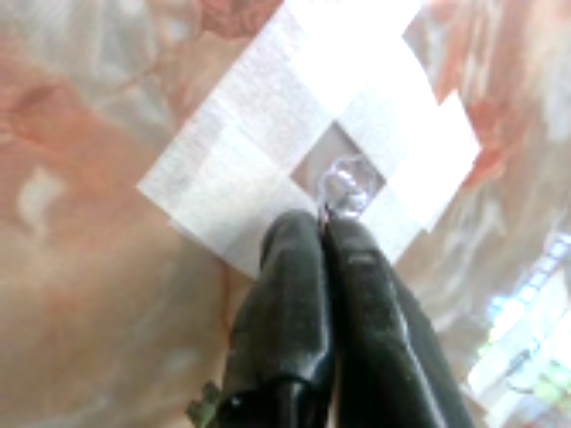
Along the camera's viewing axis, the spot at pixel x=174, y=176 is 9.9 centimetres out.
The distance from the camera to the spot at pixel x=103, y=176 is 9.2 centimetres.
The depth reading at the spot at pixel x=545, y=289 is 22.6 centimetres.
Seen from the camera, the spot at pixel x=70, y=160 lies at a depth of 8.8 centimetres.
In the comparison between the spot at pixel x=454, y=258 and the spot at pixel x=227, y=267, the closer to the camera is the spot at pixel x=227, y=267.
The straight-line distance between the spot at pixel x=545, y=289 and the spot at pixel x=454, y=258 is 10.4 centimetres.
